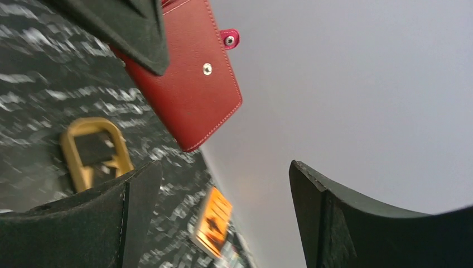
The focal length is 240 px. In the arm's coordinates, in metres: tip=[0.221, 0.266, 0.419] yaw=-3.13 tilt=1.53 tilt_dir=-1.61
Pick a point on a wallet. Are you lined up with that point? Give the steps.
Wallet: pixel (189, 95)
Spot straight below the gripper: (8, 254)
Offset right in the picture ~ -0.019 m (measured in the arm's xy plane; from this camera angle, the point appears right of the landing spot)
Offset up in the picture ~ 0.056 m
Picture right, in the arm's axes = (cos(yaw), sin(yaw)) = (cos(-3.13), sin(-3.13)) = (-1.000, -0.012)
Picture up, in the arm's axes = (-sin(yaw), cos(yaw)) = (0.012, -1.000)
Move = offset right * picture right + offset up * picture up = -0.019 * (-1.000, -0.012) + 0.056 * (0.012, -1.000) = (0.020, -0.056) m
Target = tip + move = (0.221, 0.266) + (0.020, -0.056) = (0.241, 0.210) m
Distance to move = sqrt(0.020**2 + (-0.056)**2) = 0.059 m
Lined up (within 0.02 m)? 0.059 >= 0.02, so no
